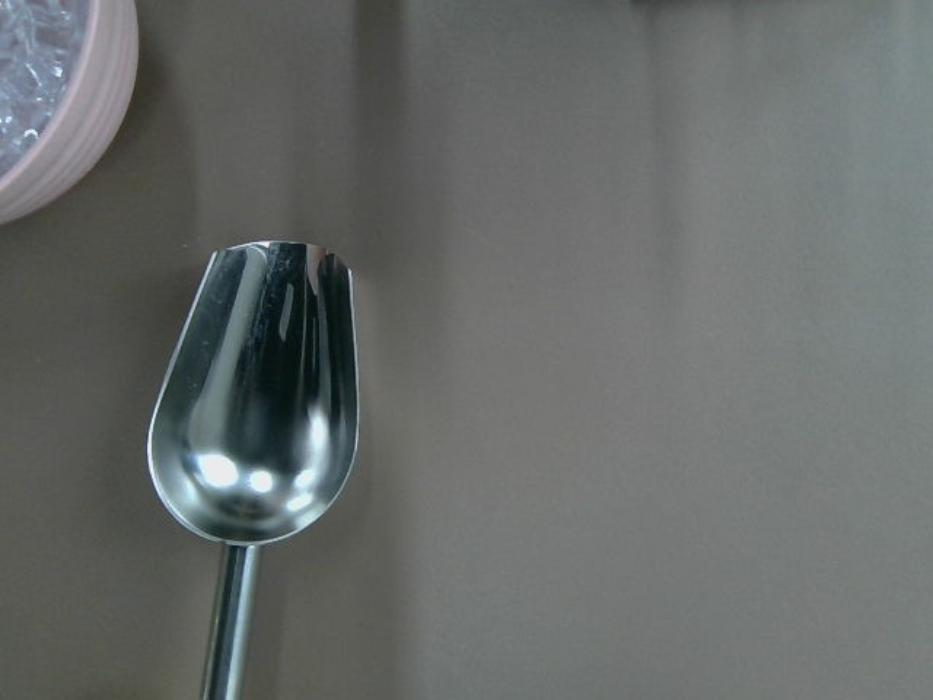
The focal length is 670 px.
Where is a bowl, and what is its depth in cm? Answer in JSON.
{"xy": [82, 124], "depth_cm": 27.6}
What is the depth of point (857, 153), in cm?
34.6
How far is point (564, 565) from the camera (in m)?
0.356
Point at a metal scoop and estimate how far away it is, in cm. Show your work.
Pixel: (257, 414)
Opposite edges: (149, 437), (336, 497)
Apparent span = √((336 − 149)² + (497 − 437)²) = 196 px
Real span ≈ 9.4 cm
Depth = focal length × real span / apparent span = 670 × 9.4 / 196 = 32.1 cm
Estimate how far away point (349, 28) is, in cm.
35.1
